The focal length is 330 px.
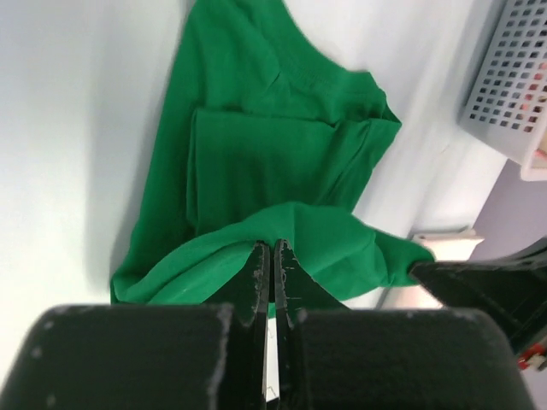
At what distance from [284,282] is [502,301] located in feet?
0.70

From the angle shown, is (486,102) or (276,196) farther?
(486,102)

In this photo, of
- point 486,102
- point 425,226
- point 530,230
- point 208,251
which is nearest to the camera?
point 208,251

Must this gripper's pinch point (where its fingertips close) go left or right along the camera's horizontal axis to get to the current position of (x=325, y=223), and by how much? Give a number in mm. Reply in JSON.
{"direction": "right", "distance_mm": 32}

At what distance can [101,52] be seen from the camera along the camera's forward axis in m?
0.18

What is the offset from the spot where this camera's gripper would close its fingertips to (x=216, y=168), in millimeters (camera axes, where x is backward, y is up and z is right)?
(-92, 46, -41)

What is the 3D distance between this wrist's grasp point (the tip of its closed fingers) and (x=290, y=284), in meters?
0.06

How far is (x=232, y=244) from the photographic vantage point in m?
0.18

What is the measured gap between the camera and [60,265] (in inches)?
8.35

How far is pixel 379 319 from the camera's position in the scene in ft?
0.11

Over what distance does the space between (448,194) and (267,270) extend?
476 millimetres

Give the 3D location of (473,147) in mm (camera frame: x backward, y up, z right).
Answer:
(-487, 89, 290)

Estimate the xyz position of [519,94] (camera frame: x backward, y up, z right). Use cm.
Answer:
(-36.0, 12.4, 26.4)

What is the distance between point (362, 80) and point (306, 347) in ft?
0.96

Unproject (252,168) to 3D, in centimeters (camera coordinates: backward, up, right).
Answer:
(-26.2, 3.1, -1.9)

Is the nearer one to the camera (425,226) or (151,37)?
(151,37)

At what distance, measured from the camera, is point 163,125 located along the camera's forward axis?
210 mm

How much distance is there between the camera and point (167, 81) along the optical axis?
0.665ft

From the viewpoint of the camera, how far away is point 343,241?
0.20 metres

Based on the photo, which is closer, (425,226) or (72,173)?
(72,173)

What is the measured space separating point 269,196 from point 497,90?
0.30m

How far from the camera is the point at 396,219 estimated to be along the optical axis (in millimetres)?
440

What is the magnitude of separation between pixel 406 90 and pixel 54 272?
1.134 feet

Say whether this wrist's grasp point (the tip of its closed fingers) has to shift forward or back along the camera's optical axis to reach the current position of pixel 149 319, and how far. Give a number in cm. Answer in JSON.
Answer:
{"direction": "back", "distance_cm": 11.5}

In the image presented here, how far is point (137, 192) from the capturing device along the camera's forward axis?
22.1cm

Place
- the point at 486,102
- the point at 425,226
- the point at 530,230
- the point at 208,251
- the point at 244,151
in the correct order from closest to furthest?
the point at 208,251, the point at 244,151, the point at 486,102, the point at 425,226, the point at 530,230

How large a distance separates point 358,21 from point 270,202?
16.4 cm
